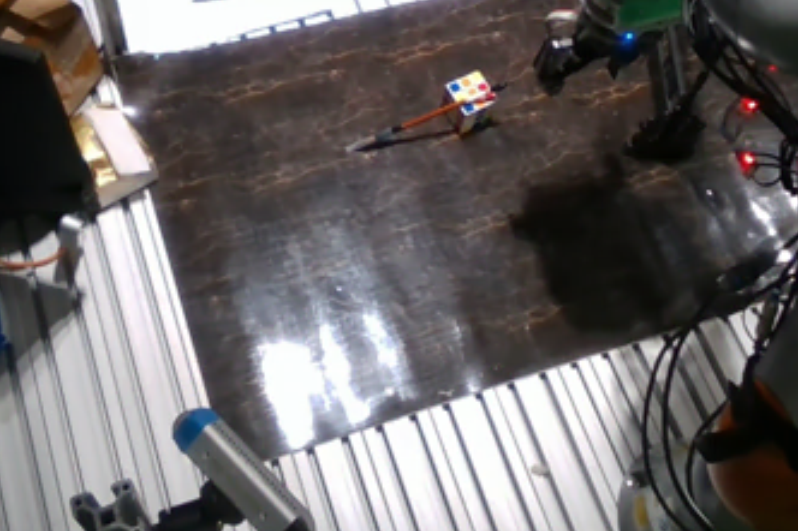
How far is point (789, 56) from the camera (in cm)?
84.8
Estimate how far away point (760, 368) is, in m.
0.94
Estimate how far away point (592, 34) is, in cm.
120.5
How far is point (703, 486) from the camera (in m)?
0.99
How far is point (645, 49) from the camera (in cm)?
129.2
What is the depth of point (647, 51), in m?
1.30
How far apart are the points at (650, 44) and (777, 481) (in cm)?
55.5
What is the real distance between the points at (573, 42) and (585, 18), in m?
0.04
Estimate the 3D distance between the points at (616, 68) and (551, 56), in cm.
13.8
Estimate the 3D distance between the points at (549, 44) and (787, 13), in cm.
43.0
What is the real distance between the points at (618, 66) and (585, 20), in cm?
14.3
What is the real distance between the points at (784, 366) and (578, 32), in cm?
47.4
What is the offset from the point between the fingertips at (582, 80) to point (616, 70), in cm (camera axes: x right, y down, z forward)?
4.2, -1.2, 0.2
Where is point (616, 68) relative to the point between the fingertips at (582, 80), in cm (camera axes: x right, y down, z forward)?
4.1, -1.5, 0.1
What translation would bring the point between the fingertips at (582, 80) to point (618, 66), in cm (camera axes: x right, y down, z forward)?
4.3, -1.7, -0.7
